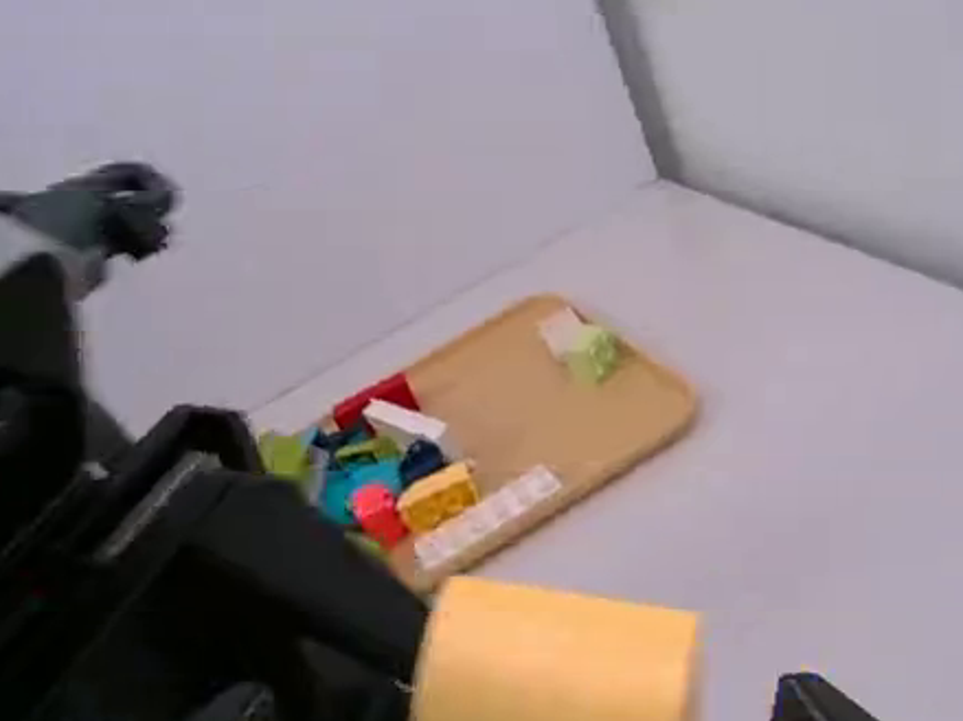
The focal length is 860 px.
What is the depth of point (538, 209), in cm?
84.9
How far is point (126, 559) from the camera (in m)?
0.129
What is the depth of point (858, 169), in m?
0.620
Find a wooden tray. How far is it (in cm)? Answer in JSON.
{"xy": [516, 413], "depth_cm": 62.9}
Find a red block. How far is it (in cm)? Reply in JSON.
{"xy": [371, 500], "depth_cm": 55.5}
